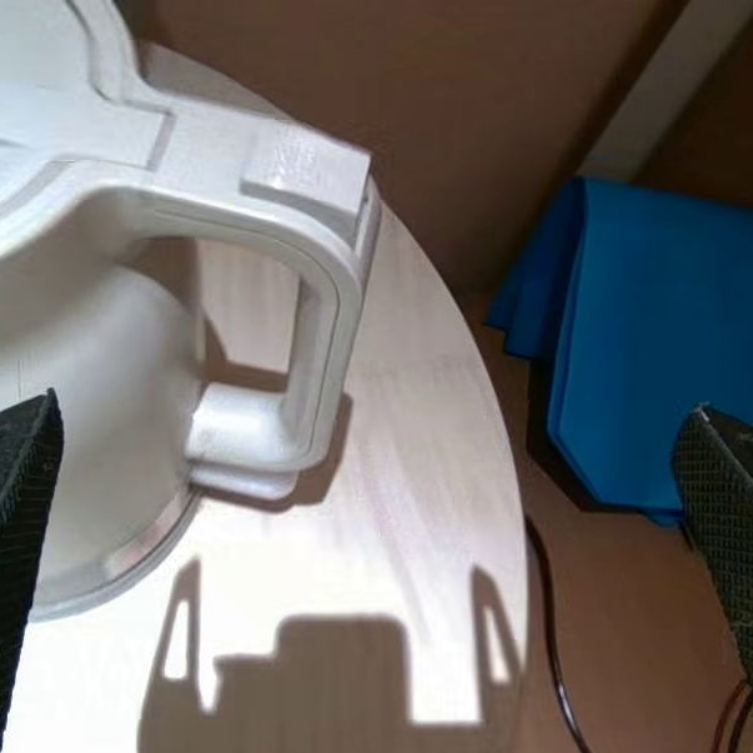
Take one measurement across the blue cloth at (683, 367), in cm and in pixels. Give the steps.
Actual size ≈ 25.4 cm
Endpoints: (651, 517), (719, 204)
Size in the image = √((719 − 651)² + (517 − 204)²) = 320 px
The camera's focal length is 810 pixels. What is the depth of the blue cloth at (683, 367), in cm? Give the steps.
Depth = focal length × actual size ÷ size in the image = 810 × 25.4 ÷ 320 = 64.3 cm
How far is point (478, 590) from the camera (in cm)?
29.9
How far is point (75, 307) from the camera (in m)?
0.169
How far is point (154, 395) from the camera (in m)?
0.210
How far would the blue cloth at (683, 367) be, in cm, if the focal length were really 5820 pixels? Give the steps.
Depth = focal length × actual size ÷ size in the image = 5820 × 25.4 ÷ 320 = 462.0 cm
